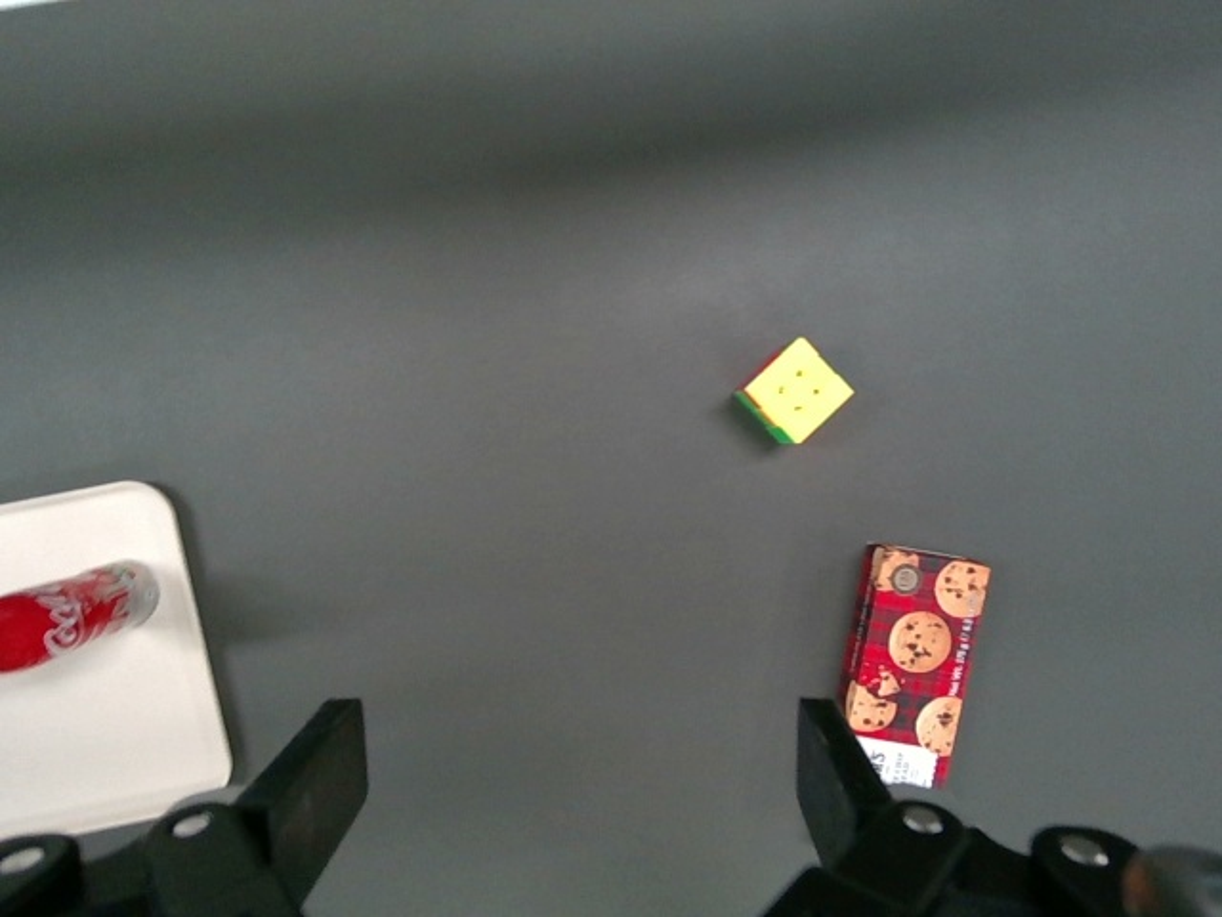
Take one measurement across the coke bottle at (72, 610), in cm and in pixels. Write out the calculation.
Real size ≈ 4.6 cm
Opposite edges: (64, 579), (82, 644)
Size in pixels = √((82 - 64)² + (644 - 579)²) = 67 px
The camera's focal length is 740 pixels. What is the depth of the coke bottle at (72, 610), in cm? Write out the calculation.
Distance from the camera = focal length · real size / size in pixels = 740 · 4.6 / 67 = 50.8 cm
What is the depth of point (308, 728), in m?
0.13
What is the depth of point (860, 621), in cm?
58.1
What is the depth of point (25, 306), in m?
0.57
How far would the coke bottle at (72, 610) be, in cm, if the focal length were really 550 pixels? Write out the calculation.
Distance from the camera = focal length · real size / size in pixels = 550 · 4.6 / 67 = 37.8 cm
